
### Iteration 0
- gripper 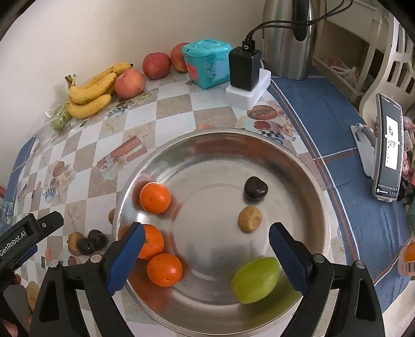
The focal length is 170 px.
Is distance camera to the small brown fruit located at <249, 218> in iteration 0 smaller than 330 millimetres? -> Yes.
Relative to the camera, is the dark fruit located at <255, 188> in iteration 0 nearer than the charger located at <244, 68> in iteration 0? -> Yes.

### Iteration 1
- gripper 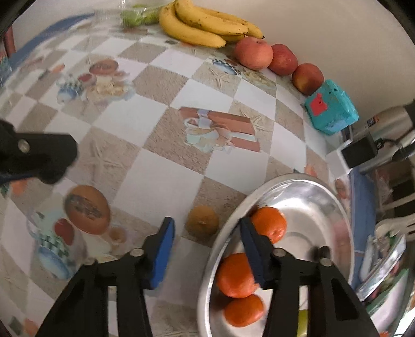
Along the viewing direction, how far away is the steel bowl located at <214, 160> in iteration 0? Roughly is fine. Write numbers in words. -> Two hundred sixteen millimetres.

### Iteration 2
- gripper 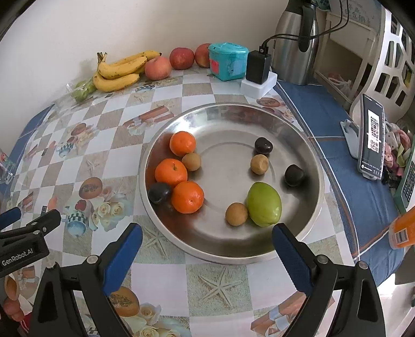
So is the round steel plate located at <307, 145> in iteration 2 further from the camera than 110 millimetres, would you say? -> Yes.
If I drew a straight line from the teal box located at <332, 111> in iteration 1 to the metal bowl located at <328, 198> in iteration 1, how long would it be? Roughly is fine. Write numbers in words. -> One hundred sixty-two millimetres.
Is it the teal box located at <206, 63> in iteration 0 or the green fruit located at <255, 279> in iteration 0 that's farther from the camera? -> The teal box.
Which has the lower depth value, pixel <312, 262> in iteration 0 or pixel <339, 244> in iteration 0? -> Pixel <312, 262> in iteration 0.
